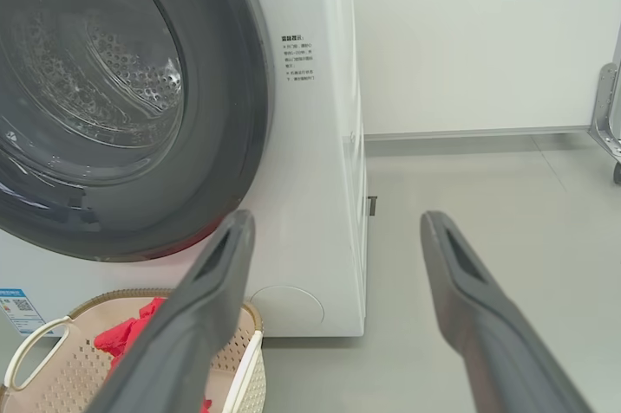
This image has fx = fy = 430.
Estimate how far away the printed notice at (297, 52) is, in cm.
39.2
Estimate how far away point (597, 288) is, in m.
0.682
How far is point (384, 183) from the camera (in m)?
1.051
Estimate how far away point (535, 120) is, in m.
1.029
